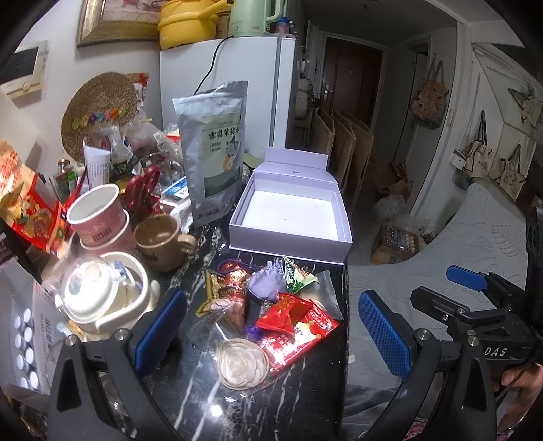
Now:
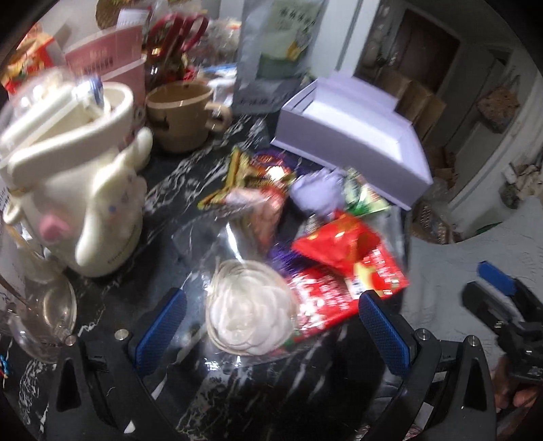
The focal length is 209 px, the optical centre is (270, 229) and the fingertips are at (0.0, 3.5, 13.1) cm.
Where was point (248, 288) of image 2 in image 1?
[236, 353]
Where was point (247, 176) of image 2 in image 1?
[219, 289]
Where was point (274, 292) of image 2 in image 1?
[251, 352]
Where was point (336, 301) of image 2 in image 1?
[290, 347]
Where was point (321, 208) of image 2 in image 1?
[269, 295]
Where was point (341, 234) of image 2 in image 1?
[280, 311]
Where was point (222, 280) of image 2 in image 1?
[222, 351]
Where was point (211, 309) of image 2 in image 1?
[220, 368]
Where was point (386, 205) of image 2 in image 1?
[315, 276]
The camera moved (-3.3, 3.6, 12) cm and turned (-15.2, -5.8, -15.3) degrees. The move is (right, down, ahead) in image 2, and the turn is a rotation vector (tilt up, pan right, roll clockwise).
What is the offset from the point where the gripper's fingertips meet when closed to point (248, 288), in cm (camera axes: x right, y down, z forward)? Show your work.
In image 1: (236, 353)
Lens distortion: too large to triangulate
Depth by eye ≈ 14.3 cm
Right of the camera ≈ -1.6 cm
Down from the camera ≈ 4.2 cm
Offset = (right, down, depth) − fingertips = (-1.6, 4.2, 14.3) − (0.0, 3.5, 13.1) = (-1.6, 0.7, 1.2) cm
If I closed now, would that point be between the fingertips? maybe
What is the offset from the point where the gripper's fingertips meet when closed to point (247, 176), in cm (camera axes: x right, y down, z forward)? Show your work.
In image 1: (219, 289)
Lens distortion: too large to triangulate
Depth by eye ≈ 17.3 cm
Right of the camera = (x − centre x) × depth / focal length = (247 − 270) × 17.3 / 209 = -1.9 cm
Down from the camera = (y − centre y) × depth / focal length = (176 − 229) × 17.3 / 209 = -4.4 cm
Offset = (right, down, depth) − fingertips = (-1.9, -4.4, 17.3) − (0.0, 3.5, 13.1) = (-1.9, -7.9, 4.2) cm
If I closed now, would that point be between the fingertips? no
